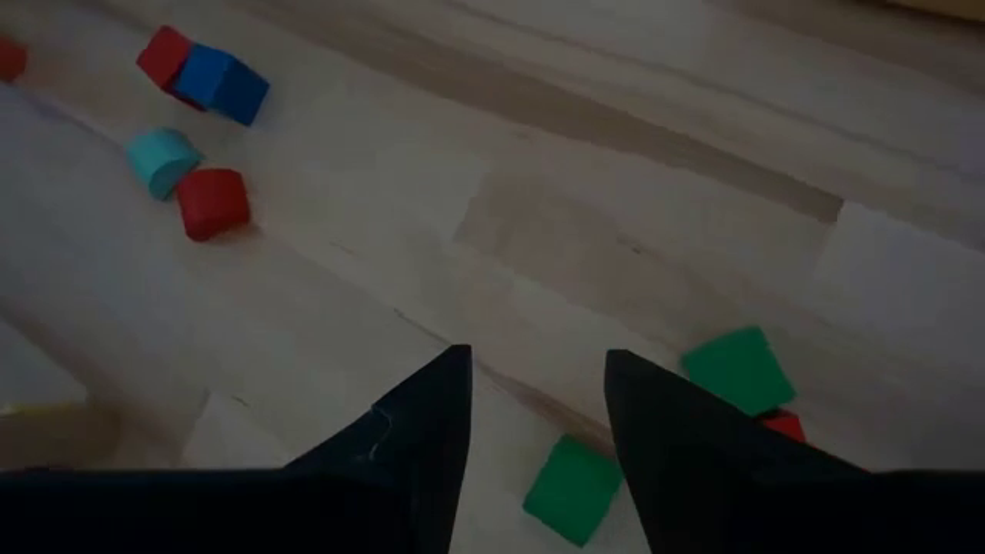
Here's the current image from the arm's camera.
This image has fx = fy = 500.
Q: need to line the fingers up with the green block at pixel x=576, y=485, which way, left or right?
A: right
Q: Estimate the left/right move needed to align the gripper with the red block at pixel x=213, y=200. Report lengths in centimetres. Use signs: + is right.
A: -16.9
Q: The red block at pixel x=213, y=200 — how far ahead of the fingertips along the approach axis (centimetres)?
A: 18.0
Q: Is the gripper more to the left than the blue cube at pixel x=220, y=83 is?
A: no
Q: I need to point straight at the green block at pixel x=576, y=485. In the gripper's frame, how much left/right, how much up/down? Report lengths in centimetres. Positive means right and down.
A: (2.3, 9.8)
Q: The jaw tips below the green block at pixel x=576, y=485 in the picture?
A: no
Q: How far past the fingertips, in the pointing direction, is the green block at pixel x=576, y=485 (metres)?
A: 0.070
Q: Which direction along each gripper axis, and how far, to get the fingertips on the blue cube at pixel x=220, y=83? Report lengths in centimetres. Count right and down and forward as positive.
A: (-16.2, -6.0, 19.8)
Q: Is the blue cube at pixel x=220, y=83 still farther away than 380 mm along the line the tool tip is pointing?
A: no
